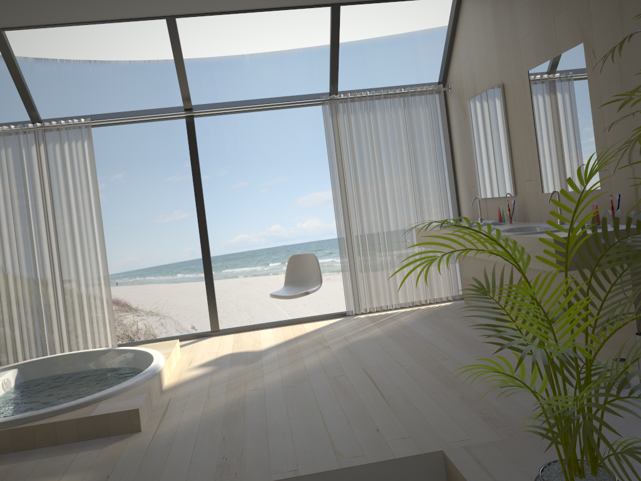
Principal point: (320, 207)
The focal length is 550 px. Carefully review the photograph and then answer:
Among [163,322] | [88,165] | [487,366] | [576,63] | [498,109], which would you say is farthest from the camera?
[163,322]

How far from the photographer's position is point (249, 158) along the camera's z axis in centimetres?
1542

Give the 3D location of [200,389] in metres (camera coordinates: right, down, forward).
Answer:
(-0.77, 1.17, 3.57)

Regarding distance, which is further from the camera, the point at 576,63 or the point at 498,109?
the point at 498,109

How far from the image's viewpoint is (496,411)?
266 cm

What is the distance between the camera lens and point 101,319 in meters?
4.94

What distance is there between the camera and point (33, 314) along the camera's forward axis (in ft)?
15.9

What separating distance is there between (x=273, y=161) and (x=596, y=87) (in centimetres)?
1266

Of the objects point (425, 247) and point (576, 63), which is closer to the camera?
point (576, 63)

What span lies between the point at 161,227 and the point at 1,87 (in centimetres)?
500

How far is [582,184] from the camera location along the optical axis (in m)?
1.44

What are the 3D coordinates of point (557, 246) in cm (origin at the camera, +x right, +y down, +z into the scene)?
(66, 11, 154)

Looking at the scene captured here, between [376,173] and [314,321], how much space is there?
59.9 inches

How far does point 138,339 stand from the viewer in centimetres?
1450

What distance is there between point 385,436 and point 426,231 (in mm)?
2553

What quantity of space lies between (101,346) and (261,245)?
1055 cm

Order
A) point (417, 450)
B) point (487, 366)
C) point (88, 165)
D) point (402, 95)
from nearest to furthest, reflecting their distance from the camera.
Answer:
point (487, 366), point (417, 450), point (88, 165), point (402, 95)

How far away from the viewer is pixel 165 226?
48.9 feet

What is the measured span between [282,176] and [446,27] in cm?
605

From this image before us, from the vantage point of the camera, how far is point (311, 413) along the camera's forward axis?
115 inches

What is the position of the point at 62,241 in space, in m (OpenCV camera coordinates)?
(-2.29, 0.30, 4.92)

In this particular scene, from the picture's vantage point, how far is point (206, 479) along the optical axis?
232 centimetres

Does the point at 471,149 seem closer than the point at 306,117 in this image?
Yes
